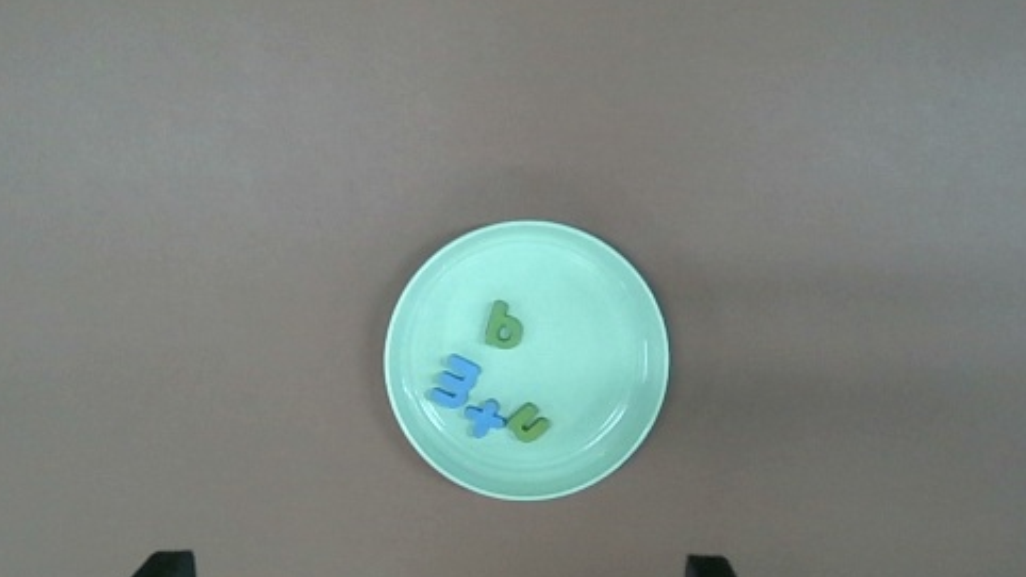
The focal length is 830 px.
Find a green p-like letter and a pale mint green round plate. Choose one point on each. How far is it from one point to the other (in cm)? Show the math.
Green p-like letter: pixel (501, 328), depth ≈ 59.8 cm
Pale mint green round plate: pixel (550, 397), depth ≈ 60.5 cm
Difference across the image ≈ 6.2 cm
Depth difference = 60.5 - 59.8 = 0.7 cm
Straight-line distance = √(difference across the image² + depth difference²) = √(6.2² + 0.7²) = 6.2 cm
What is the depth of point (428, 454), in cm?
59.0
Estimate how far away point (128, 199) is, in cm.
59.1
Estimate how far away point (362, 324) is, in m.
0.60
